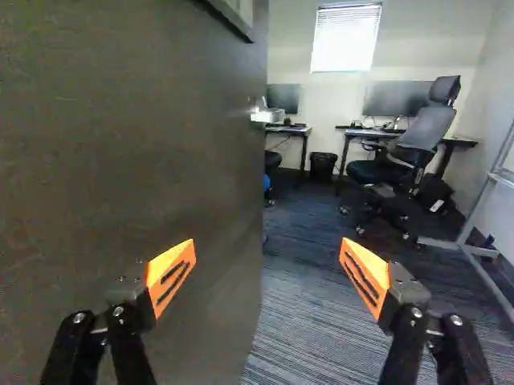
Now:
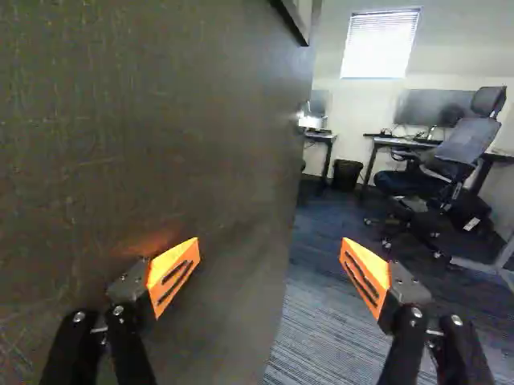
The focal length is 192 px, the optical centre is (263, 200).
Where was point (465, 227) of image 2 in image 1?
[431, 209]
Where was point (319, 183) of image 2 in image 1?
[297, 176]
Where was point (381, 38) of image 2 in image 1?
[347, 31]
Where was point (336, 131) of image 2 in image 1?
[310, 124]
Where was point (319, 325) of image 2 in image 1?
[297, 311]
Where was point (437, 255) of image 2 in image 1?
[406, 236]
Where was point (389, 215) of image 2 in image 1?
[363, 203]
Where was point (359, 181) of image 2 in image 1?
[335, 172]
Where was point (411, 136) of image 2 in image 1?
[379, 127]
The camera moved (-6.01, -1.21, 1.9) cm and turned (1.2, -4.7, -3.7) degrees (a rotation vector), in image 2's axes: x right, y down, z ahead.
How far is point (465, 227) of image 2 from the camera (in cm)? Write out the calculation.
Same point in image 1: (431, 209)
Lens distortion: too large to triangulate
Estimated depth ≈ 187.5 cm
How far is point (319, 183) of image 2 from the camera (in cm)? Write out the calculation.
Same point in image 1: (297, 176)
Lens distortion: small
With the camera's turn undone = (297, 176) rotated by (-1.2, 4.7, 3.7) degrees = (315, 182)
Shift in x = 315 - 319 = -4 px, too small to triangulate
Estimated depth ≈ 297.5 cm
